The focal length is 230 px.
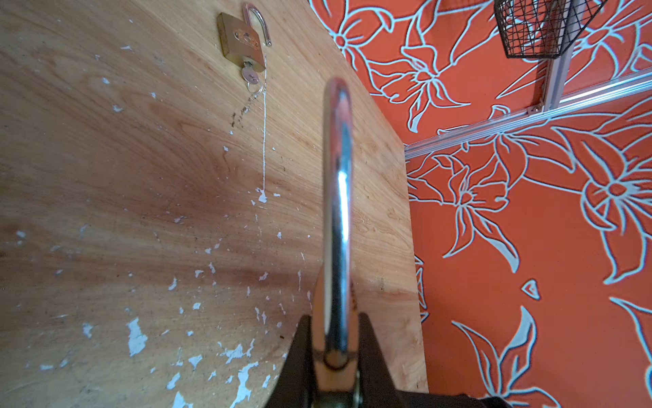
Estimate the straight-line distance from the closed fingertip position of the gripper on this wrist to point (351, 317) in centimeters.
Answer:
4.0

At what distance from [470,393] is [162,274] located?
734 mm

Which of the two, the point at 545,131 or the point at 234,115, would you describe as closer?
the point at 234,115

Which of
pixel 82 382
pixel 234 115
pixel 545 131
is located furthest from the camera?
pixel 545 131

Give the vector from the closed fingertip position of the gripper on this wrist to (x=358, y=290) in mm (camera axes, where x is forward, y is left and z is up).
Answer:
(278, -44, -93)

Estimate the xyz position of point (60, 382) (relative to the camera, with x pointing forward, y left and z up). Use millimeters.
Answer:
(118, 140, -90)

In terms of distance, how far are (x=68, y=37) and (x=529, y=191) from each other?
2.786 feet

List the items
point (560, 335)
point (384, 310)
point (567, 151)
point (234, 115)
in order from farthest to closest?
point (567, 151), point (560, 335), point (384, 310), point (234, 115)

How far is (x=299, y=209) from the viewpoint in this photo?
29.3 centimetres

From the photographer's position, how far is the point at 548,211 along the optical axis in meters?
0.582

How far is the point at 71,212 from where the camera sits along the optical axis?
13.1 centimetres

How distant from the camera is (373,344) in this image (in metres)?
0.071

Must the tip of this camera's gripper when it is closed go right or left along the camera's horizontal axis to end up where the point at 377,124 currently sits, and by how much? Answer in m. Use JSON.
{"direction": "right", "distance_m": 0.122}

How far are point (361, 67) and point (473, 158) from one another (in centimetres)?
45.1

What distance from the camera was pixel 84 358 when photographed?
12.6 cm

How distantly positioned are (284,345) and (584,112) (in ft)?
2.865

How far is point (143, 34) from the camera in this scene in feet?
0.587

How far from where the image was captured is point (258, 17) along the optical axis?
29.1 centimetres

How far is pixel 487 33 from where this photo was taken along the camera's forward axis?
47.7 cm

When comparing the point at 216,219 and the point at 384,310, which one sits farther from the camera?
the point at 384,310

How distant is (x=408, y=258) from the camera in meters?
0.614

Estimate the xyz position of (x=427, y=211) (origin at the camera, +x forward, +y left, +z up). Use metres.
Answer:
(0.759, -0.319, -0.047)

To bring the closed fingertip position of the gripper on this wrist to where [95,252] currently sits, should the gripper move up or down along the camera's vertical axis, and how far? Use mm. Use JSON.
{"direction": "up", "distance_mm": 19}

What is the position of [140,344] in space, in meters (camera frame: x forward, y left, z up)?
(0.145, 0.122, -0.089)

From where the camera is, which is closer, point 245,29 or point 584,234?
point 245,29

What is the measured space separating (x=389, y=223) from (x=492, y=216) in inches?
13.20

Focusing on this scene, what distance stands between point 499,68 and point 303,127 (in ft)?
1.740
